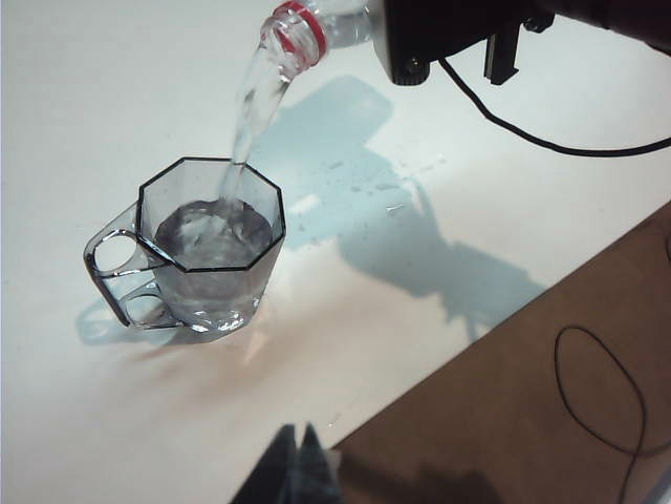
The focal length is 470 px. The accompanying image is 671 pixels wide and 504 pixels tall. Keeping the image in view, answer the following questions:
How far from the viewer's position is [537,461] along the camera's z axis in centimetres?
33.5

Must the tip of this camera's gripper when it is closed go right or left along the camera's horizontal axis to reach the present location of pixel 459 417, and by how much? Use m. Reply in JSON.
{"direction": "right", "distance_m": 0.091}

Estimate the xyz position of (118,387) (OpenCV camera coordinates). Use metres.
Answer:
(-0.140, 0.084, 0.297)

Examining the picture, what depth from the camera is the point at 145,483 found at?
27.4cm

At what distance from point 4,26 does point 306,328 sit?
1.309 ft

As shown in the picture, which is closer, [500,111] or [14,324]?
[14,324]

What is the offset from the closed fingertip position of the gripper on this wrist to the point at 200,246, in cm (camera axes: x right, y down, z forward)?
(-7.0, -4.2, 16.9)

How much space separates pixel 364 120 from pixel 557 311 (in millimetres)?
255

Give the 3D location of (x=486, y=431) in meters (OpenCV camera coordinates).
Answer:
(0.101, 0.125, 0.337)

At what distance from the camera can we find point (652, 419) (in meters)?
0.375

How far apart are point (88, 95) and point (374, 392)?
0.348 metres

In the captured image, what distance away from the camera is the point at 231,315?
30.8cm

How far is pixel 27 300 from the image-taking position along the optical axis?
1.027 ft

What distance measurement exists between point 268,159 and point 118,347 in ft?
0.657

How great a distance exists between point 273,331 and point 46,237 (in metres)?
0.173

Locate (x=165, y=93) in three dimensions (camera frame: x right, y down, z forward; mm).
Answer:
(-164, -146, 437)

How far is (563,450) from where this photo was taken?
0.344 m

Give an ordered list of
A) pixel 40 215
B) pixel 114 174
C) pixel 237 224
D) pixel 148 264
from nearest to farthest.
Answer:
pixel 148 264
pixel 237 224
pixel 40 215
pixel 114 174

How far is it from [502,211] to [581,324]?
0.403 ft

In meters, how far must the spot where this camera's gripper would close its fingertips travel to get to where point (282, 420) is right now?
0.227

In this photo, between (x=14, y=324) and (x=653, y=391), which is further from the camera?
(x=653, y=391)

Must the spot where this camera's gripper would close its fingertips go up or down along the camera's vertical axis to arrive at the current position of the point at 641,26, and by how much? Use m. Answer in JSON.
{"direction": "up", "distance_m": 0.138}

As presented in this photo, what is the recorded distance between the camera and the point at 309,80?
49.3cm

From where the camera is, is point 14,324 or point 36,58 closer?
point 14,324

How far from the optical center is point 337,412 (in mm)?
319

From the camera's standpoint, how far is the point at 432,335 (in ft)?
1.202

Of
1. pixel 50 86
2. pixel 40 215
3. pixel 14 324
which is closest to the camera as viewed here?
pixel 14 324
